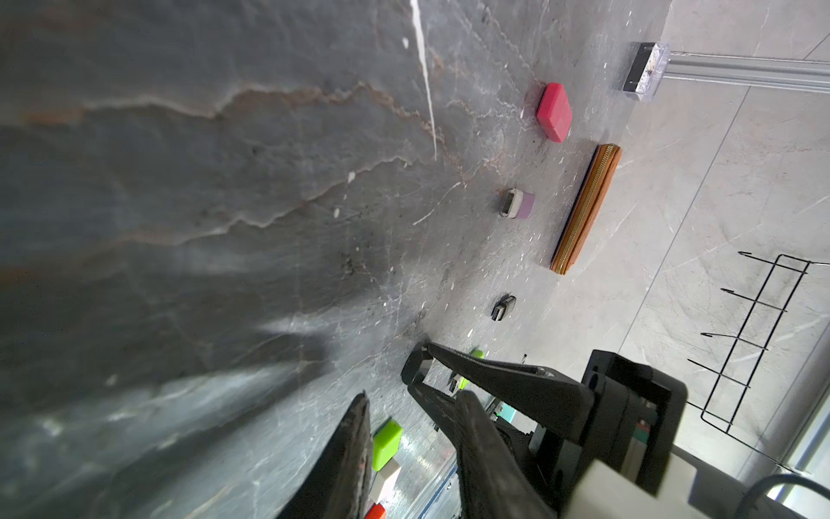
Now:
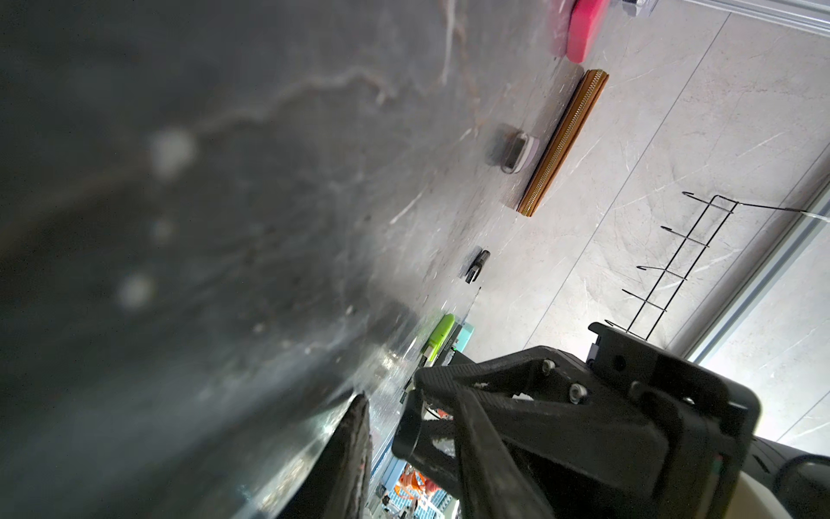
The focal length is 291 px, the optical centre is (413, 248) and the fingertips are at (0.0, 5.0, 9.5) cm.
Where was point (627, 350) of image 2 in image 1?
[599, 359]
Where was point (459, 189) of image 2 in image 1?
[460, 220]
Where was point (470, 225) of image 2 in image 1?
[481, 256]
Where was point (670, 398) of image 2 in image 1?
[608, 378]
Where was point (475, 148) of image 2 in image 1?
[467, 194]
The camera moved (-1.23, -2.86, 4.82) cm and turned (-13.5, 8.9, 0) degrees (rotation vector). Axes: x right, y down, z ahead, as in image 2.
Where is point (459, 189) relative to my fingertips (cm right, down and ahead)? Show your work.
Same point in image 1: (460, 220)
Lens distortion: small
Without the rotation = (460, 220) rotated by (13.5, -8.9, 0) degrees = (415, 149)
Disparity in x = 415 - 459 = -44 px
Pixels from centre = 415 - 413 = 2 px
Depth = (focal length · move right - pixels from centre · move ahead) / disparity = (291 · (-1.23) - 2 · 4.82) / (-44) = (-357.93 - 9.64) / (-44) = -367.57 / (-44) = 8.4 cm
Right of the camera = (x - centre x) · depth / focal length = (459 - 413) · 8.4 / 291 = 1.3 cm
Down from the camera = (y - centre y) · depth / focal length = (189 - 248) · 8.4 / 291 = -1.7 cm
From the fingertips = (right, down, depth) - fingertips = (1.3, -1.7, 8.4) - (0.0, 5.0, 9.5) = (1.3, -6.7, -1.1) cm
Is that point where the fingertips would close? no
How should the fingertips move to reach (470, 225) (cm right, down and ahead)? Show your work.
Same point in image 1: (481, 256)
Lens distortion: small
Without the rotation = (481, 256) rotated by (13.5, -8.9, 0) degrees = (435, 187)
Disparity in y = 187 - 225 = -38 px
Pixels from centre = 187 - 248 = -61 px
Depth = (focal length · move down - pixels from centre · move ahead) / disparity = (291 · (-2.86) - (-61) · 4.82) / (-38) = (-832.26 - (-294.02)) / (-38) = -538.24 / (-38) = 14.2 cm
Right of the camera = (x - centre x) · depth / focal length = (470 - 413) · 14.2 / 291 = 2.8 cm
Down from the camera = (y - centre y) · depth / focal length = (225 - 248) · 14.2 / 291 = -1.1 cm
From the fingertips = (right, down, depth) - fingertips = (2.8, -1.1, 14.2) - (0.0, 5.0, 9.5) = (2.8, -6.1, 4.7) cm
Is that point where the fingertips would close? no
